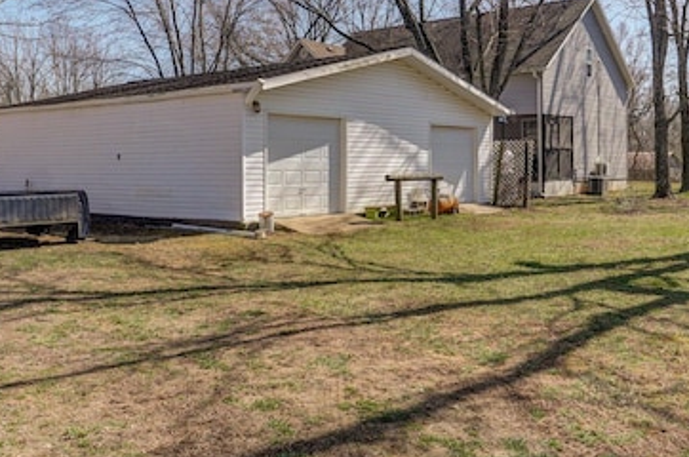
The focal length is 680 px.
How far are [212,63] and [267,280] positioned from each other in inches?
881

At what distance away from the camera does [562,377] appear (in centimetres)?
447

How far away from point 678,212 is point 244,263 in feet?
35.3

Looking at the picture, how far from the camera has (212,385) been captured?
175 inches

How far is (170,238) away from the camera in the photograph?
11624mm

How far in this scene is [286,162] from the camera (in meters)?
12.9

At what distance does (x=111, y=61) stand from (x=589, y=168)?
1967 centimetres

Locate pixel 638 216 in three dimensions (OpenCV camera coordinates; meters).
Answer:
(6.36, -0.28, 14.62)

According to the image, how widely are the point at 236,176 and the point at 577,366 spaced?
8321 millimetres

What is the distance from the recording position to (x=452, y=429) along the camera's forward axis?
3.71 meters

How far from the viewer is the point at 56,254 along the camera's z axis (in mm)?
10147

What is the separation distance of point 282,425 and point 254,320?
2.37 metres

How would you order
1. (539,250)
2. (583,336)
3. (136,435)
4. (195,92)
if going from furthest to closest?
1. (195,92)
2. (539,250)
3. (583,336)
4. (136,435)

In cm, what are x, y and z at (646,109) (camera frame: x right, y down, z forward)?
(1801, -710, 3977)

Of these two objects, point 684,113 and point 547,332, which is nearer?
point 547,332

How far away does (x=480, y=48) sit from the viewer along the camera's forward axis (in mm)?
18237

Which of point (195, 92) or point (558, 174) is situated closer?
point (195, 92)

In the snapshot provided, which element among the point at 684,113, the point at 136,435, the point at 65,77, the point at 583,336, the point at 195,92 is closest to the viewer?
the point at 136,435

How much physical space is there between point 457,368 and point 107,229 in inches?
402

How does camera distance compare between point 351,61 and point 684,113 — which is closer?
point 351,61

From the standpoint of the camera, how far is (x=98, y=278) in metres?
8.22

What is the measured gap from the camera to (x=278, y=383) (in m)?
4.46

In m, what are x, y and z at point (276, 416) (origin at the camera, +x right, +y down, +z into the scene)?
(-0.37, 1.03, 3.91)
